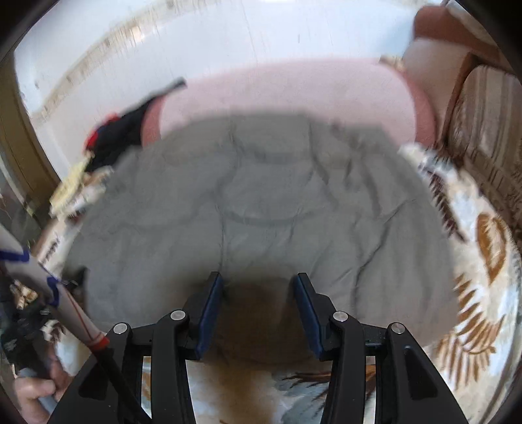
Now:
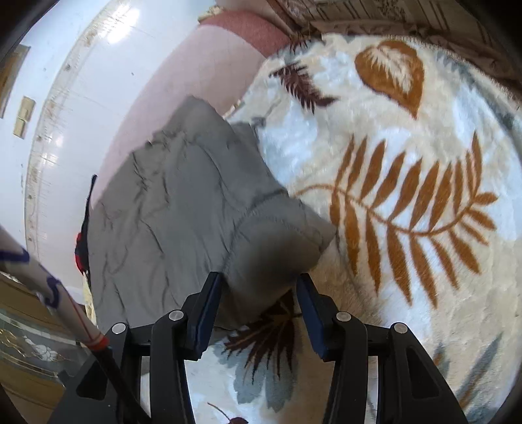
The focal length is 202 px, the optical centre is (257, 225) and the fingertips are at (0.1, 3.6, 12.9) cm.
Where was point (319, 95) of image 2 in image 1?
[458, 227]
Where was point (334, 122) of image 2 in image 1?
[461, 255]
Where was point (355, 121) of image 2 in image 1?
[470, 266]
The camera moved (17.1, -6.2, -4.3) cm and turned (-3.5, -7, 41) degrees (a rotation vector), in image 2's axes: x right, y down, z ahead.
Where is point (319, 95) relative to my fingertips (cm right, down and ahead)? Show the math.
Match in image 1: (458, 227)
Lens distortion: too large to triangulate
Depth by eye: about 19.2 cm
Right of the camera: about 7.3 cm
Down from the camera: about -15.2 cm
Offset = (right, down, depth) - fingertips = (7.3, -15.2, 19.2) - (0.1, 3.6, 12.9) = (7.2, -18.8, 6.3) cm
Between the fingers? no
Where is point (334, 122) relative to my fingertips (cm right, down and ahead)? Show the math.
Match in image 1: (461, 255)
Lens distortion: too large to triangulate
Depth by eye: about 17.2 cm
Right of the camera: about 7.7 cm
Down from the camera: about -10.3 cm
Offset = (right, down, depth) - fingertips = (7.7, -10.3, 17.2) - (0.1, 3.6, 12.9) = (7.6, -13.9, 4.3) cm
Between the fingers? no
